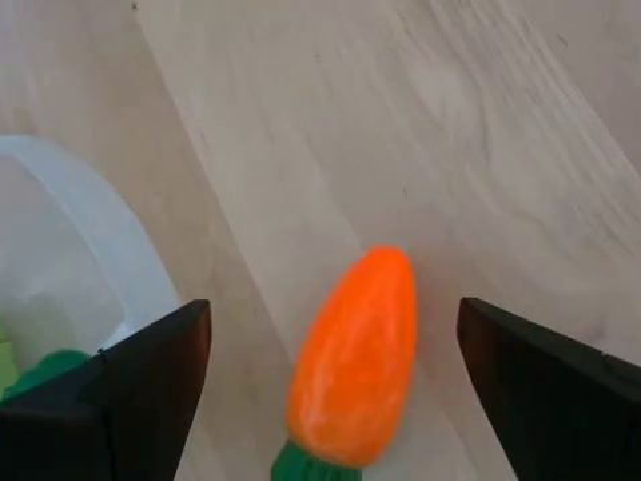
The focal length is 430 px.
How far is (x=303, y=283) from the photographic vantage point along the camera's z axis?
0.174 metres

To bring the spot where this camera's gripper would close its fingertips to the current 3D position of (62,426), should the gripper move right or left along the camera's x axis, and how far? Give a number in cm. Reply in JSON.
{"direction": "left", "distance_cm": 3.2}

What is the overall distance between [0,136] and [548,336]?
267 millimetres

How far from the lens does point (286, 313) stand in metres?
0.175

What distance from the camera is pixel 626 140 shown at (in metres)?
0.152

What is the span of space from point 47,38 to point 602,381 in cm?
27.4

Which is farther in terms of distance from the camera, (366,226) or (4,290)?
(4,290)

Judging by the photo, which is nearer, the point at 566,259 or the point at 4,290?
the point at 566,259

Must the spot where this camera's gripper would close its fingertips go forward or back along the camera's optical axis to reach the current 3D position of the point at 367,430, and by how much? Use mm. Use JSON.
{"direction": "forward", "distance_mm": 24}

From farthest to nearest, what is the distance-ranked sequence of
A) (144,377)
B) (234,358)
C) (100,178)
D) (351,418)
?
(100,178) → (234,358) → (351,418) → (144,377)

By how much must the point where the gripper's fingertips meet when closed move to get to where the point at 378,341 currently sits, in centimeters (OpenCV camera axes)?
(1.5, 1.3, 2.7)

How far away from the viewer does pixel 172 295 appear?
187 mm

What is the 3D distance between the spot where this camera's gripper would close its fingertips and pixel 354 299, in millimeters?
32

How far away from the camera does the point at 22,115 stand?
0.717ft

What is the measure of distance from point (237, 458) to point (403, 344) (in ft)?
0.295

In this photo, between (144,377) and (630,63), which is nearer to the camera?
(144,377)

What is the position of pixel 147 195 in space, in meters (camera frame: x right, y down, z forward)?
(-0.080, -0.021, 0.195)

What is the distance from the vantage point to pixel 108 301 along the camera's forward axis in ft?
0.638

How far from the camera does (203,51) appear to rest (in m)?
0.195

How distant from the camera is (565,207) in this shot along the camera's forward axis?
15.4 cm

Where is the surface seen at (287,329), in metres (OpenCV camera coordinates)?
(-0.014, 0.036, 0.174)

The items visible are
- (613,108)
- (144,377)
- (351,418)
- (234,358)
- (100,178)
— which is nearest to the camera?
(144,377)

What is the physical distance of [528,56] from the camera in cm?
16.1

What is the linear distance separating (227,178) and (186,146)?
27 millimetres

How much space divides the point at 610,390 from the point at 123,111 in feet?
0.697

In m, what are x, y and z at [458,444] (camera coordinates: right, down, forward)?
(0.049, 0.072, 0.156)

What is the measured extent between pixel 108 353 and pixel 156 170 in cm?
14.1
